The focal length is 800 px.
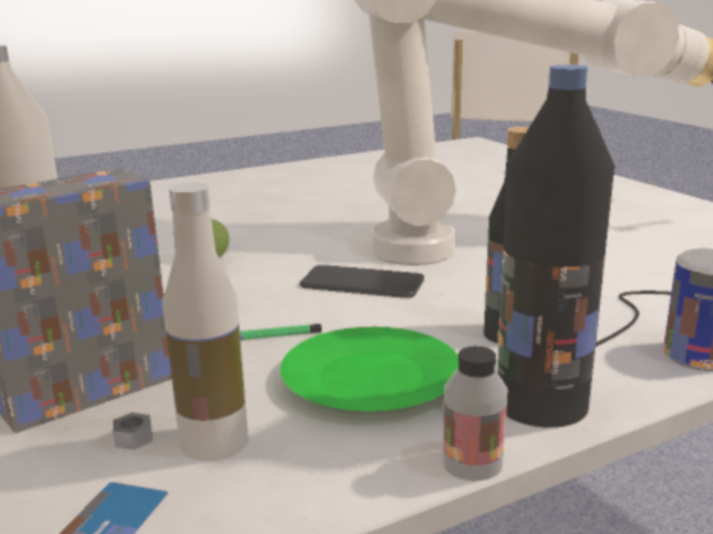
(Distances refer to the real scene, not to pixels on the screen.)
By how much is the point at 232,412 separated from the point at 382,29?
572mm

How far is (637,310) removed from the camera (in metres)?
0.95

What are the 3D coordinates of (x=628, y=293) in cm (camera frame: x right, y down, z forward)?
(34.1, 3.4, 100.1)

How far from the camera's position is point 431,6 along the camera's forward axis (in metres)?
1.01

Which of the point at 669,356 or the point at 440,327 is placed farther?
the point at 440,327

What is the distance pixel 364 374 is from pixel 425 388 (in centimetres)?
7.2

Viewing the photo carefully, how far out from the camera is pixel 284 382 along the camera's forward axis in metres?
0.78

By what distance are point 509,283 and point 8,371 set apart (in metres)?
0.45

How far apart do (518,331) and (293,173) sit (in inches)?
39.32

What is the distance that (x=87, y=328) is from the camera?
2.448ft

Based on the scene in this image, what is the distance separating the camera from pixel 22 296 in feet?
2.30

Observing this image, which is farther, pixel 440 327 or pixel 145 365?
pixel 440 327

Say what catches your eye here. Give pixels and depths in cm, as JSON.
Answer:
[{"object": "nut", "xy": [132, 431], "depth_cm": 69.7}, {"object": "bottle", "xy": [203, 334], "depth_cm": 64.0}, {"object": "can", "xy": [707, 308], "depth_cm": 78.9}, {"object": "phone", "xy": [362, 281], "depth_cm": 104.3}]

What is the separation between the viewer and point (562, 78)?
2.103 ft

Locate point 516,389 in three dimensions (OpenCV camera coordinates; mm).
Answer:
(145, 111, 719)

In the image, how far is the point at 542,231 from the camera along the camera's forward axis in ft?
2.16

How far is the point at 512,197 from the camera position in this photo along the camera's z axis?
675mm
